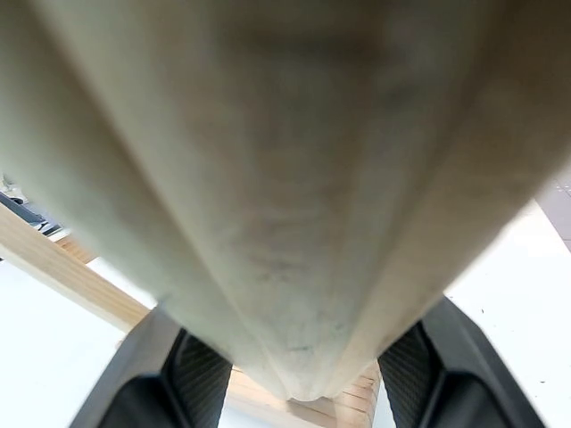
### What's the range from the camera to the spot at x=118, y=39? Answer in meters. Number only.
0.046

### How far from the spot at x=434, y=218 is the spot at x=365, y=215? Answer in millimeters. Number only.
13

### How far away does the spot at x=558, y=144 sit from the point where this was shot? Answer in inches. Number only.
1.9

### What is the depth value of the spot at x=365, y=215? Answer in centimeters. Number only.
5.1

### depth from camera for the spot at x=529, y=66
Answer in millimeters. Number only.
47

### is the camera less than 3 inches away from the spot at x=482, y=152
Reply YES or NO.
YES.

